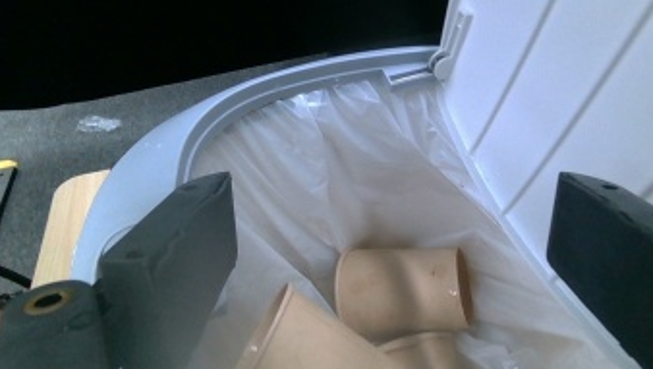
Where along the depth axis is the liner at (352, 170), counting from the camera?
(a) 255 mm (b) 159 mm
a
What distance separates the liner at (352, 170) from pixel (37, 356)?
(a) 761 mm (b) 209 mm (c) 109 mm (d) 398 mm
b
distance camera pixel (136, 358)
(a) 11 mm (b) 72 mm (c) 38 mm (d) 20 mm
b
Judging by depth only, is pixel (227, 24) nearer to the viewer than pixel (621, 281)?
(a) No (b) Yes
a
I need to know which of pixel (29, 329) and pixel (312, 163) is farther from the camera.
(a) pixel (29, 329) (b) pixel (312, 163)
b
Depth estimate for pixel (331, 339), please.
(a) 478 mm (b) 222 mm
b
